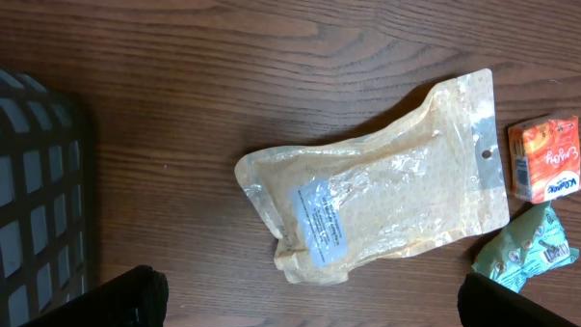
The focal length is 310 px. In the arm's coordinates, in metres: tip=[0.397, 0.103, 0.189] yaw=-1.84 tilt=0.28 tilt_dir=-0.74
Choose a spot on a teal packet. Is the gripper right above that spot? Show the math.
Teal packet: pixel (530, 250)
Where the gripper would land: (282, 173)
Error right in the image ≈ 0.237 m
Error up in the image ≈ -0.079 m
Image right, in the arm's axes = (cos(yaw), sin(yaw)) = (cos(-1.84), sin(-1.84)) = (-0.266, -0.964)
Image up, in the arm's axes = (-sin(yaw), cos(yaw)) = (0.964, -0.266)
Move = error right × image right + error up × image up = 0.237 × (-0.266, -0.964) + (-0.079) × (0.964, -0.266) = (-0.139, -0.207) m
Target = tip + move = (0.397, 0.103) + (-0.139, -0.207) = (0.258, -0.104) m
Length of the move = √((-0.139)² + (-0.207)²) = 0.249 m
Lined up (within 0.02 m)? 0.249 ≥ 0.02, so no
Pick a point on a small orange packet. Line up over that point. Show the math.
Small orange packet: pixel (544, 140)
Where the gripper would land: (282, 173)
Error right in the image ≈ 0.237 m
Error up in the image ≈ 0.026 m
Image right, in the arm's axes = (cos(yaw), sin(yaw)) = (cos(-1.84), sin(-1.84)) = (-0.266, -0.964)
Image up, in the arm's axes = (-sin(yaw), cos(yaw)) = (0.964, -0.266)
Move = error right × image right + error up × image up = 0.237 × (-0.266, -0.964) + 0.026 × (0.964, -0.266) = (-0.038, -0.235) m
Target = tip + move = (0.397, 0.103) + (-0.038, -0.235) = (0.359, -0.132) m
Length of the move = √((-0.038)² + (-0.235)²) = 0.238 m
Lined up before the move (within 0.02 m)? 0.238 ≥ 0.02, so no
